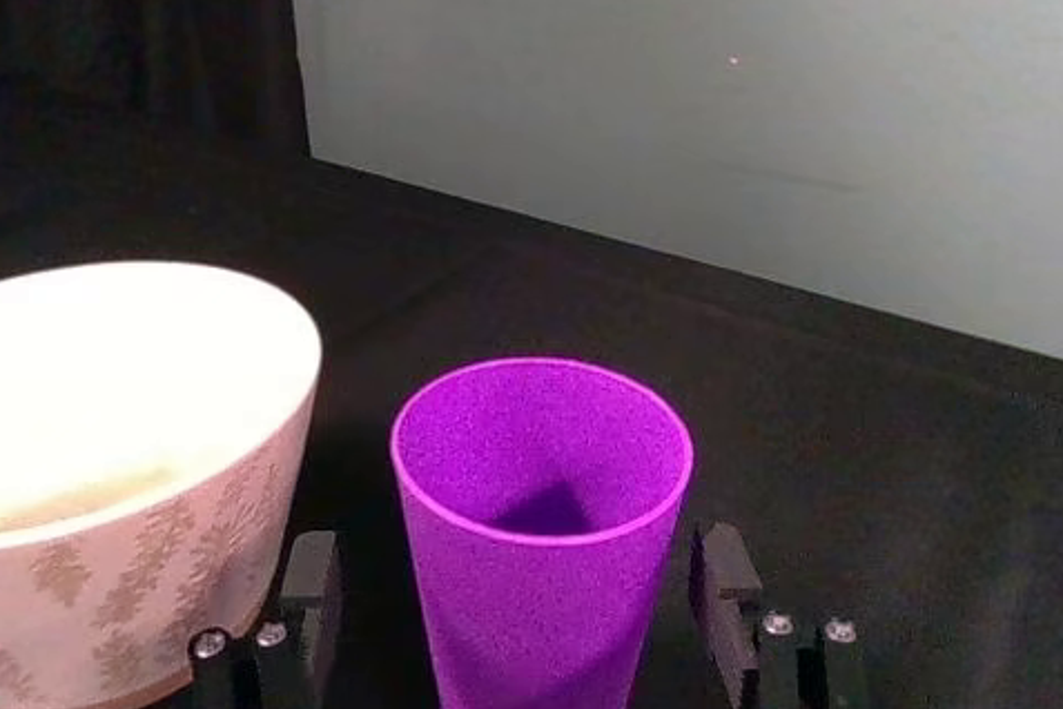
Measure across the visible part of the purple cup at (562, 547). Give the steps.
True size: about 5.2 cm
Endpoints: (410, 550), (666, 546)
Size in the image = sqrt((666 - 410)^2 + (550 - 546)^2) = 256 px
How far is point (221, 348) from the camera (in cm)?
27.6
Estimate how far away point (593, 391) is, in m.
0.208
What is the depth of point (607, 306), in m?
0.407
